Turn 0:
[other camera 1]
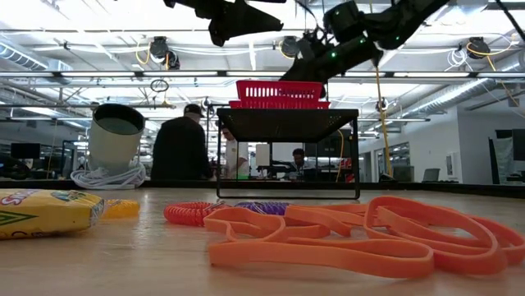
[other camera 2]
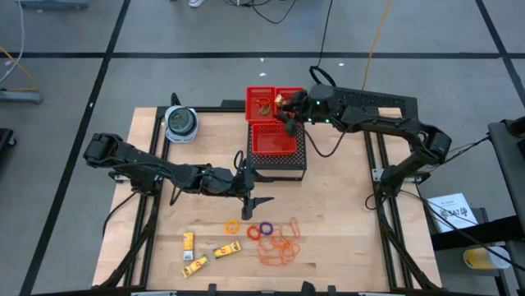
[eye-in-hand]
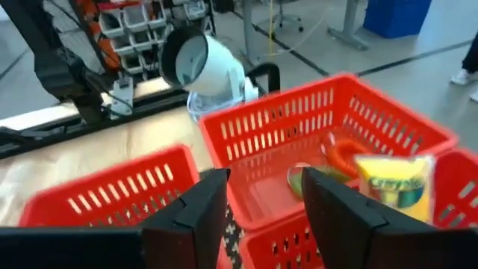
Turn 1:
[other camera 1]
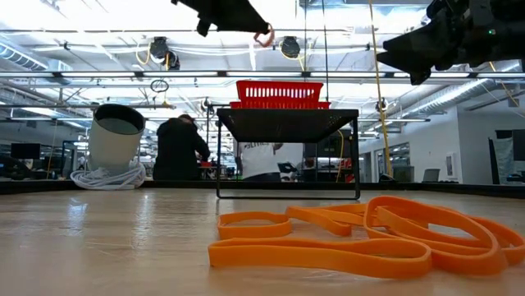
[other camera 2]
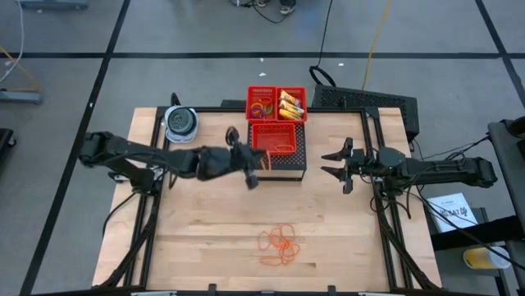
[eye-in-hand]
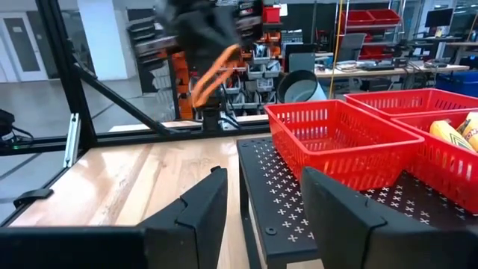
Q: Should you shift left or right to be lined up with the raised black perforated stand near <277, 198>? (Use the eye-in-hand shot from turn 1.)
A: Confirmed: right.
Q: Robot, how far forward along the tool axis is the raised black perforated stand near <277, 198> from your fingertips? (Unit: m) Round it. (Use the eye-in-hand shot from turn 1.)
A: That'd be 0.10 m.
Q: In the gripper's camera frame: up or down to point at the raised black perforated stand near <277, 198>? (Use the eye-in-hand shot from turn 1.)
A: Down, in the image.
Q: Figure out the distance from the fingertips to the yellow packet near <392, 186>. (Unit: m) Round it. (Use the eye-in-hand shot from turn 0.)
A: About 0.06 m straight-line.
